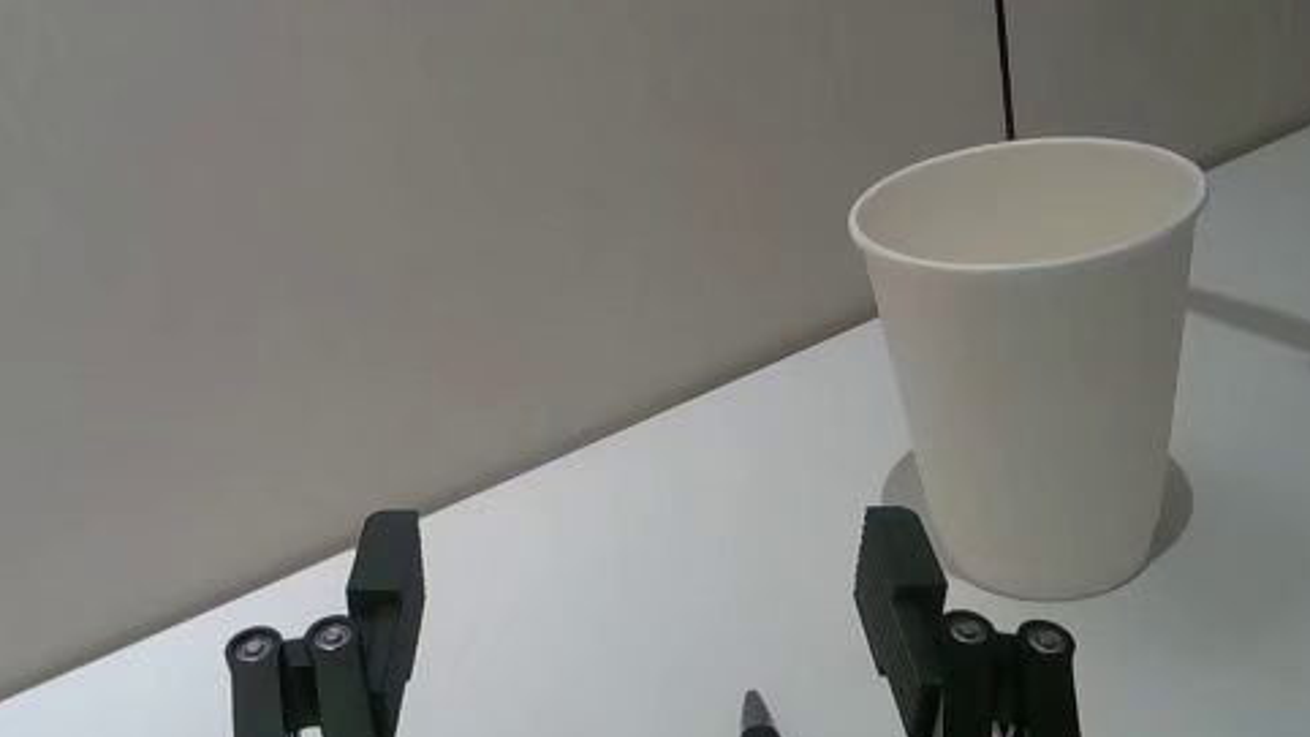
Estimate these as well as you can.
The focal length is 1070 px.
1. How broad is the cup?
7.5 centimetres
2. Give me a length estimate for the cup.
13.2 centimetres
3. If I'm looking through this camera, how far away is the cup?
25.9 centimetres
